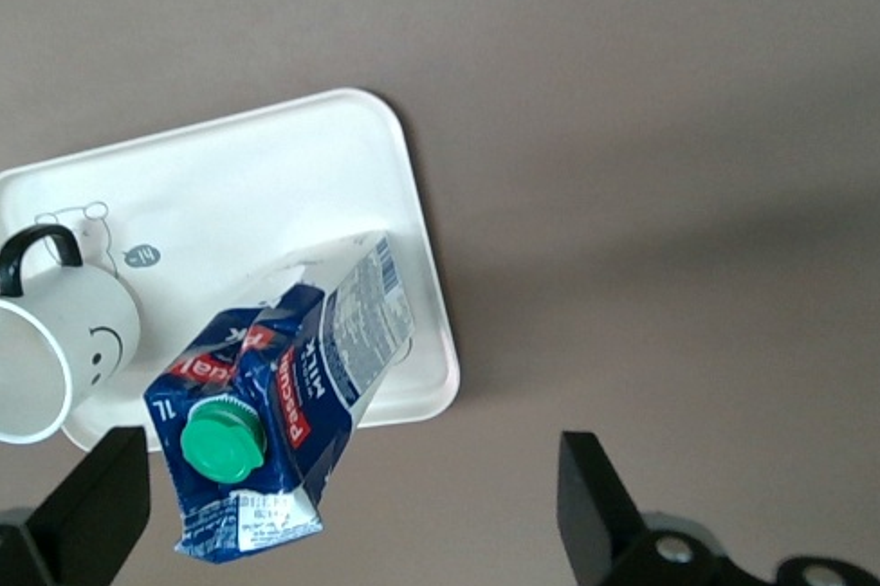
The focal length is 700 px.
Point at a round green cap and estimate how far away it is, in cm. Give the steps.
Position in the image: (224, 437)
Edge pixels: (222, 401), (222, 482)
Size in pixels = 482 − 401 = 81 px
Actual size ≈ 3.2 cm
Distance = focal length × actual size ÷ size in pixels = 700 × 3.2 ÷ 81 = 27.7 cm
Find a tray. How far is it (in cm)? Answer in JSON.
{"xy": [183, 211], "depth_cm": 46.4}
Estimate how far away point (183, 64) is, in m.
0.443
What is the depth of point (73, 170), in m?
0.473
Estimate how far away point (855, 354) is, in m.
0.405
